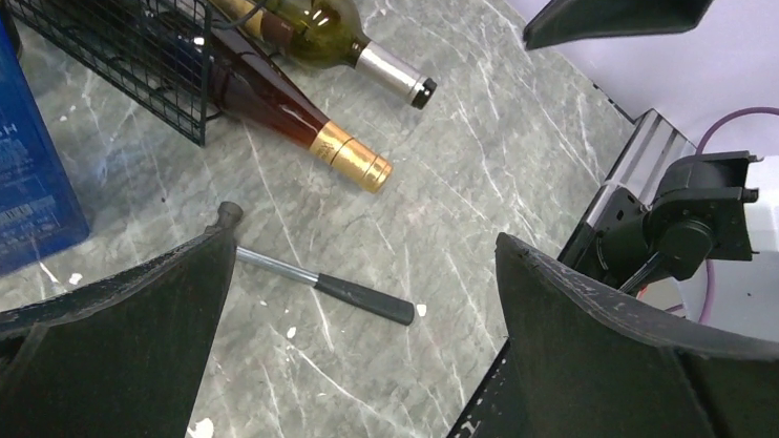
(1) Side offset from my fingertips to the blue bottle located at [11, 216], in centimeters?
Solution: left: 18.3
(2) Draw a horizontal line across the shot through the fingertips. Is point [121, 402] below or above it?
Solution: below
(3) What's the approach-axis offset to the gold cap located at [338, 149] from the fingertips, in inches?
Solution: 6.3
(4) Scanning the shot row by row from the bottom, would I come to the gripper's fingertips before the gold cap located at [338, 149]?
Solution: yes
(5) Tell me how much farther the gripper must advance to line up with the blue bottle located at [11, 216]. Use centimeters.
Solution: 5.0
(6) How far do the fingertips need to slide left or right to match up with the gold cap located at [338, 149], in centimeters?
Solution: left: 2.8
